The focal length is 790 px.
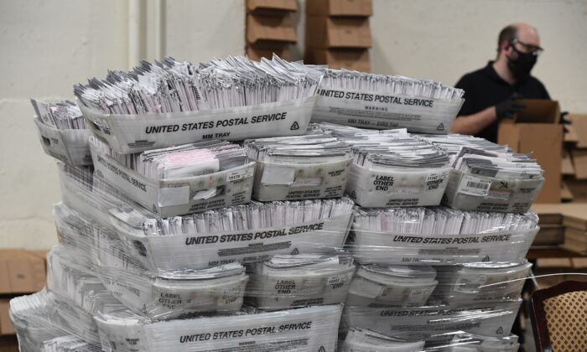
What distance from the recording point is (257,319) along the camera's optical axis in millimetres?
2055

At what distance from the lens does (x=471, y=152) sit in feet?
7.78

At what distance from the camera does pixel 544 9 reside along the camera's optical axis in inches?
245

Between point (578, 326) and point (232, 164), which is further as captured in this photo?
point (578, 326)

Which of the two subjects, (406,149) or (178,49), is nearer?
(406,149)

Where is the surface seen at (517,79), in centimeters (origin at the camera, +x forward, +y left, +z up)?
(514, -146, 63)

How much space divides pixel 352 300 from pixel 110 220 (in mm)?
716

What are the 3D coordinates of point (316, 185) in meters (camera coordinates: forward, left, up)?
(2.15, -0.06, -0.03)

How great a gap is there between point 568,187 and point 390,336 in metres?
3.74

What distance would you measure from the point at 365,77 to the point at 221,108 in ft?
2.01

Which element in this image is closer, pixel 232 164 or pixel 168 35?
pixel 232 164

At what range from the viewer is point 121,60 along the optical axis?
4.80 meters

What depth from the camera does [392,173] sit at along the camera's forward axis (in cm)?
221

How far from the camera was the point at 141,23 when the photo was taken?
479 cm

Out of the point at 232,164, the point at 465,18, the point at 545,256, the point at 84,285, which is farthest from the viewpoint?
the point at 465,18

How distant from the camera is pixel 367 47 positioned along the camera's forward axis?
4.95 meters

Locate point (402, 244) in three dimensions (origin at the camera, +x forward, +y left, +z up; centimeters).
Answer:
(225, -31, -19)

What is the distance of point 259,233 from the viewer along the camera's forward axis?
2.05m

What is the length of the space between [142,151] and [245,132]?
0.29 m

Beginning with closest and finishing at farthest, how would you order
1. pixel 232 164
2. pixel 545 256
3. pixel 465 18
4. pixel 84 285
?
pixel 232 164
pixel 84 285
pixel 545 256
pixel 465 18

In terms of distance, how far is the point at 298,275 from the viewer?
2070 mm

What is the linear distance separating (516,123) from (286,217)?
2893 millimetres

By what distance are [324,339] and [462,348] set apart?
0.47 m
